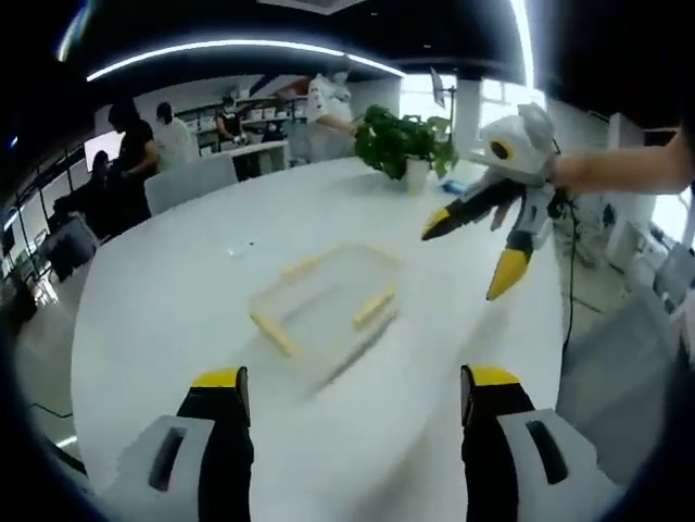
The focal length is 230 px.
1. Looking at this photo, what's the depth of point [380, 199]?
69.0 centimetres
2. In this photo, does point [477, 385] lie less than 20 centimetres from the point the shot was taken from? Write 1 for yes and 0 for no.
1
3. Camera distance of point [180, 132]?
138.4 centimetres
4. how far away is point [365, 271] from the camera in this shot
38.3 centimetres
